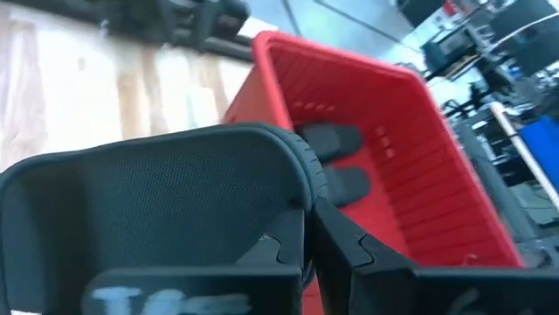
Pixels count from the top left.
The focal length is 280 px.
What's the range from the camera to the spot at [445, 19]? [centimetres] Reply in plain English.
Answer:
In camera coordinates, the spot at [445, 19] has a depth of 373 cm.
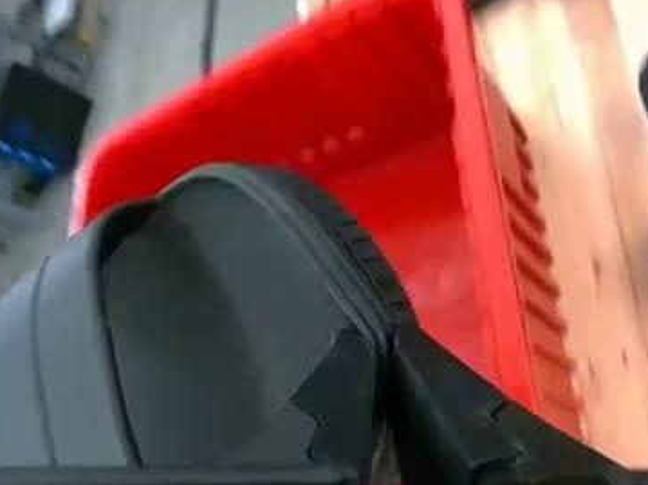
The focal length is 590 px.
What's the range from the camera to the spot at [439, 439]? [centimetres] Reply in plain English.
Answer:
In camera coordinates, the spot at [439, 439] has a depth of 7 cm.
